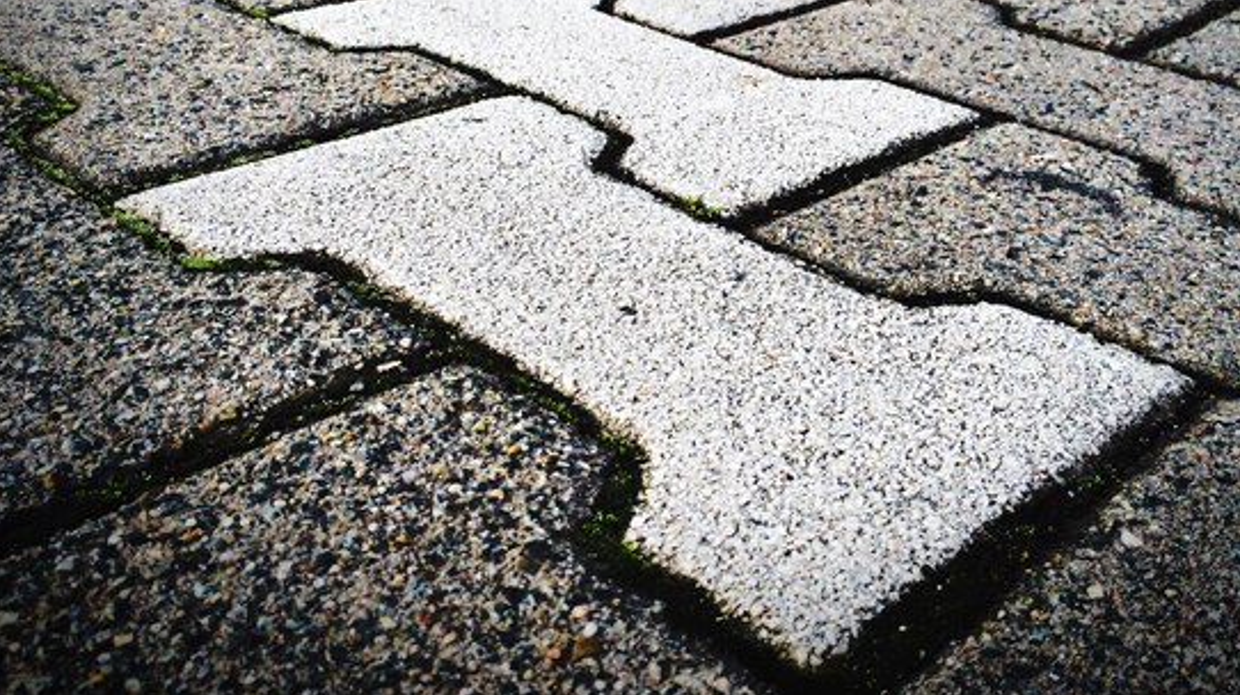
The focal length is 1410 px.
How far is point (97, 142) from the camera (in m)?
0.333
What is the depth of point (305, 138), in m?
0.342
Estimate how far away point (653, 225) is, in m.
0.312
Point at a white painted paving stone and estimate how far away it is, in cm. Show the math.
Location: (698, 355)
Endpoints: (149, 190), (1028, 492)
Size in the image = √((1028 − 149)² + (492 − 190)²) = 929 px
True size ≈ 18.0 cm
Depth = focal length × true size ÷ size in the image = 1410 × 18.0 ÷ 929 = 27.3 cm
